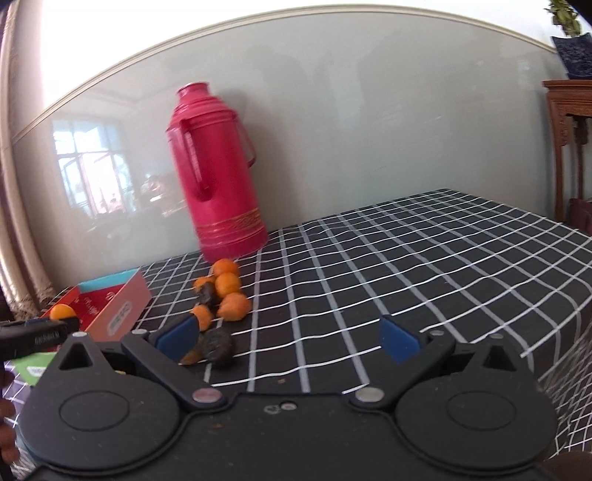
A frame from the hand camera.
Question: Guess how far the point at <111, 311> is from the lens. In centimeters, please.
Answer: 30.7

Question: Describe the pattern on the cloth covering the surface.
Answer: The cloth has a grid of white lines on a black background.

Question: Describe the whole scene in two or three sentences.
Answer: A tall red thermos stands near a shiny grey wall on a surface covered with a dark cloth, with several orange fruits and a couple of dark round items in front of it. To the left is an open box with a red inside, next to a curtain and a second gripper partly in view. Black gripper jaws with blue pads fill the bottom of the picture, and part of a wooden stand with a plant pot shows at the right.

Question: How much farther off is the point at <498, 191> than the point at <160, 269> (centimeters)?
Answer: 11.6

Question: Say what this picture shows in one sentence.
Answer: The picture shows a black gripper facing a cloth-covered surface that holds a red thermos, orange fruits and an open box.

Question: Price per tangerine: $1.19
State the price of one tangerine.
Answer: One tangerine costs $1.19.

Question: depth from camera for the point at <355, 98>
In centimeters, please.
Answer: 58.3

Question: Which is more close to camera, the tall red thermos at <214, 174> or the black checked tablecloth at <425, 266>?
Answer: black checked tablecloth

